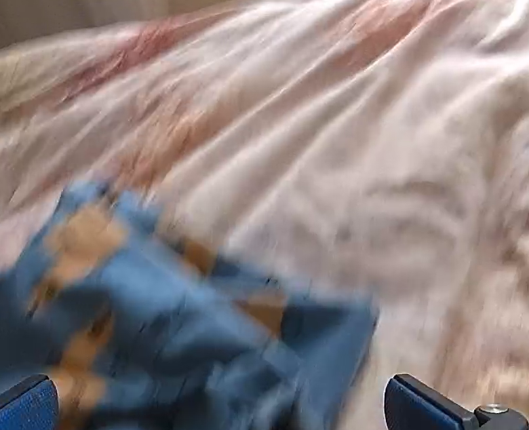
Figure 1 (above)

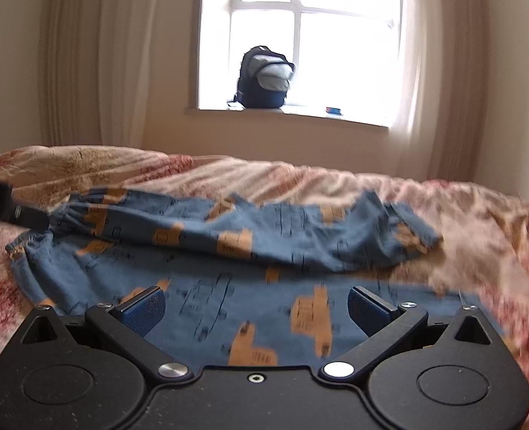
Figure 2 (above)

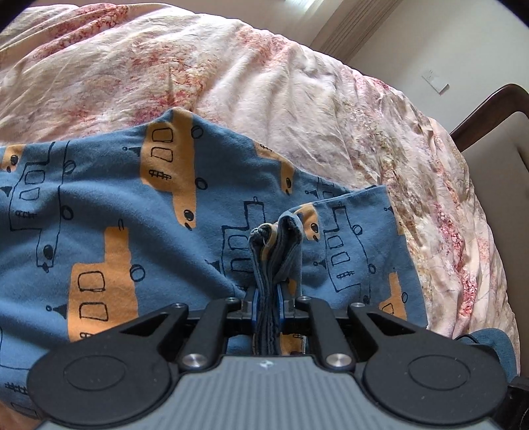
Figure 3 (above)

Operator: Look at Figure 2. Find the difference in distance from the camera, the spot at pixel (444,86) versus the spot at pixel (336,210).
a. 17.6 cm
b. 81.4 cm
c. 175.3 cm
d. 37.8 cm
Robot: b
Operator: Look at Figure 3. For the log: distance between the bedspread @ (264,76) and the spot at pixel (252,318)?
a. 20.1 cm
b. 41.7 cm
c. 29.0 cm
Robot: c
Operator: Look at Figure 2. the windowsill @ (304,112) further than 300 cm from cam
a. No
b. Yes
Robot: a
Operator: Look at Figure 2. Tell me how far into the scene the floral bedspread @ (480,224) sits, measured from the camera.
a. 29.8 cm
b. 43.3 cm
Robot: b
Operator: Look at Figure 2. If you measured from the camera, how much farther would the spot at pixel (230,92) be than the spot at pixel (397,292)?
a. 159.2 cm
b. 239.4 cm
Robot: a
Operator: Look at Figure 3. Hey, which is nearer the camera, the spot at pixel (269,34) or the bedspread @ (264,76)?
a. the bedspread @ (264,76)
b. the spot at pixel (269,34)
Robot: a
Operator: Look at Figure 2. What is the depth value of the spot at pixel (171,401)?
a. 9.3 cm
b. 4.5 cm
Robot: b
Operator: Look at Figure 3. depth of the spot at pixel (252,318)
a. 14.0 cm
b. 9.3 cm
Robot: b
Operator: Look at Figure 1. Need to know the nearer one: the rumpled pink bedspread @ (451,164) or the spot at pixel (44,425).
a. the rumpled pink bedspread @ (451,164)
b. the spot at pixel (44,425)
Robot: b
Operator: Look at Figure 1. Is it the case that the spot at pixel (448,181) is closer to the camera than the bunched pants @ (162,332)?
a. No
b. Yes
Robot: a
